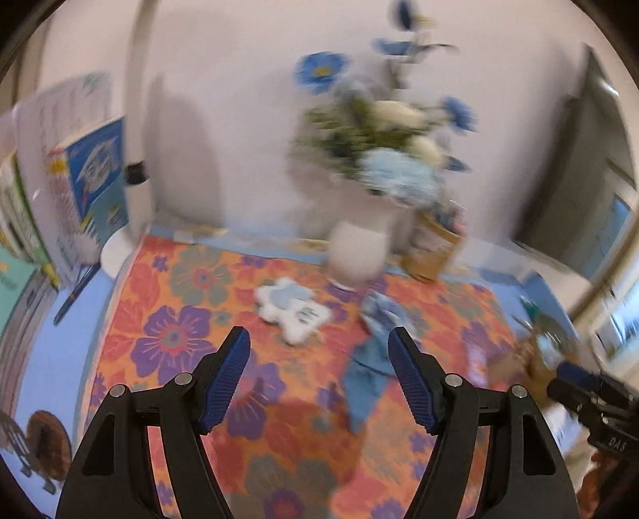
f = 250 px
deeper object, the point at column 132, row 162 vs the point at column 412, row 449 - The point at column 132, row 162.
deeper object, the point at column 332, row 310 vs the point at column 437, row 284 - The point at column 437, row 284.
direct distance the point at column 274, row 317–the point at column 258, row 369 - 2.6 in.
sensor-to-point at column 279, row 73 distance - 10.5 in.
